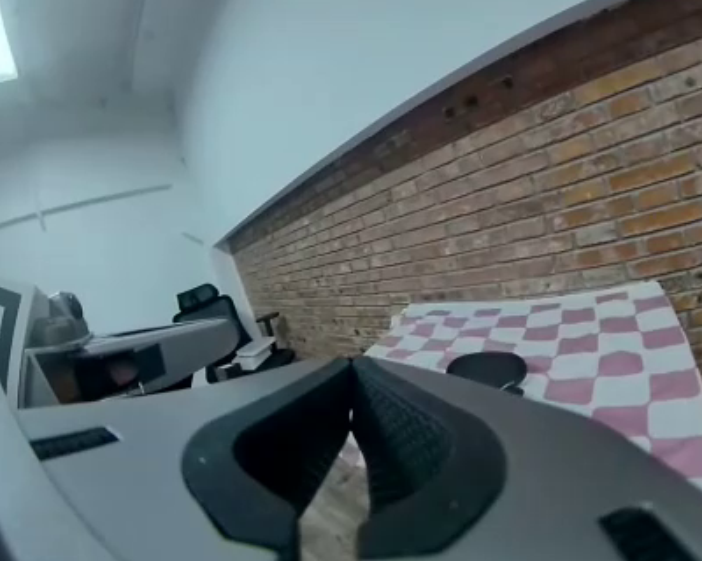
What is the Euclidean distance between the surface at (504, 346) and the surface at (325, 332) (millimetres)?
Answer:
Looks like 1199 mm.
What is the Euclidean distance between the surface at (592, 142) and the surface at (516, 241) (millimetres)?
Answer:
Looks like 338 mm.
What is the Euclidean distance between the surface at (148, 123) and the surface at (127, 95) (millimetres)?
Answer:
Looks like 413 mm.
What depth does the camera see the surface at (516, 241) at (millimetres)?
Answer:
It's roughly 692 mm from the lens.
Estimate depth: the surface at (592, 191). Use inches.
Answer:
Close to 19.6 in.
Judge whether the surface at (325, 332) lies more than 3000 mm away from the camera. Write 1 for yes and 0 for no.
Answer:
0
